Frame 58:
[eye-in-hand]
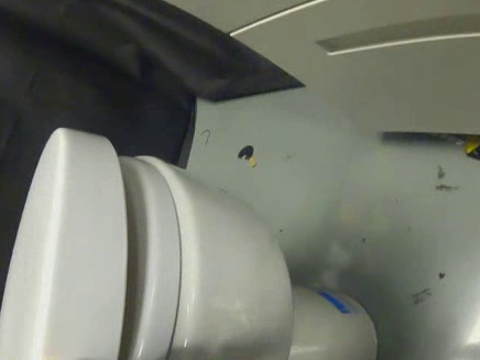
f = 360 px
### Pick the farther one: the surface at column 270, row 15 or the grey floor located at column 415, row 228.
the grey floor located at column 415, row 228

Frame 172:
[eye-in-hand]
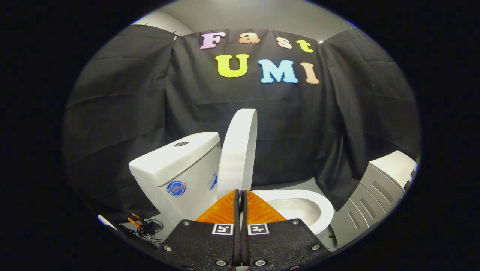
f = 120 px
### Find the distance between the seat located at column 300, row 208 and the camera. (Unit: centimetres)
~43.1 cm

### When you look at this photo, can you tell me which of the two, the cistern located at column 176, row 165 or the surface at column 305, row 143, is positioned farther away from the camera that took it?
the surface at column 305, row 143

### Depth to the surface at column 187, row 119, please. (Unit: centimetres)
~100.1 cm

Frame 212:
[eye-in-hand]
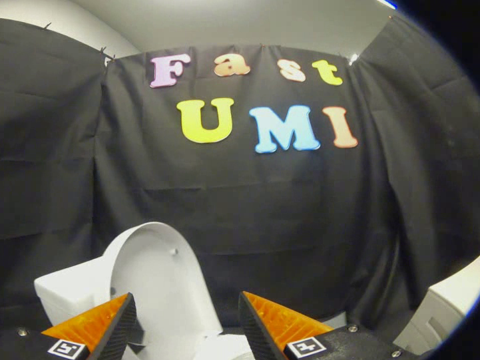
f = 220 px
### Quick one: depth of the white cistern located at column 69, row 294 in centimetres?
~17.9 cm

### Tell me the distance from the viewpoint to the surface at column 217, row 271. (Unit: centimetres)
~101.7 cm

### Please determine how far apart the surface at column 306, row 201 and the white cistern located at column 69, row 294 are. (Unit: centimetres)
~111.8 cm

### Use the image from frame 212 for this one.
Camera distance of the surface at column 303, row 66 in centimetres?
~139.8 cm

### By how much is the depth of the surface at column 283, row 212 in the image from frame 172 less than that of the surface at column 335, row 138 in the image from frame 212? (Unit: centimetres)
79.1 cm

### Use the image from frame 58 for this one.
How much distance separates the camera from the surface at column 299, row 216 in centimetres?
~66.8 cm

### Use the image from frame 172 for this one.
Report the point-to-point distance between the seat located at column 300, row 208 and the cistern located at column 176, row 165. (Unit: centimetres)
~53.5 cm

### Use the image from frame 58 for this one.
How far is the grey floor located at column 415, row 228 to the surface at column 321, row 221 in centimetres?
~18.1 cm

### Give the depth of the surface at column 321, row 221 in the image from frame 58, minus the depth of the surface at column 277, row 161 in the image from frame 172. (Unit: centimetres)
-50.1 cm

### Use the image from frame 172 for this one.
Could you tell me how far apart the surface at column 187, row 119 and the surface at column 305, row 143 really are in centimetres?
~113.7 cm

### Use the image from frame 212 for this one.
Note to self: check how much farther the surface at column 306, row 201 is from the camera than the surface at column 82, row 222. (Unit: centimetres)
~26.9 cm

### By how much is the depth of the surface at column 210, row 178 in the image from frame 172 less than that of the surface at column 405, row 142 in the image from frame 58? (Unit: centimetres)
17.3 cm

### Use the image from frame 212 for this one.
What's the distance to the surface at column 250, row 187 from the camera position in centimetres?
~113.3 cm

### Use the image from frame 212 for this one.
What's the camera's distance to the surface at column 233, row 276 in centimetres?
~101.9 cm

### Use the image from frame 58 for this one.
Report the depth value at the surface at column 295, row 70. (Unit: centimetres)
~41.8 cm

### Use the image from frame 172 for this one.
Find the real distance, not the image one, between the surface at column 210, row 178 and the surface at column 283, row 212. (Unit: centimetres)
~38.4 cm

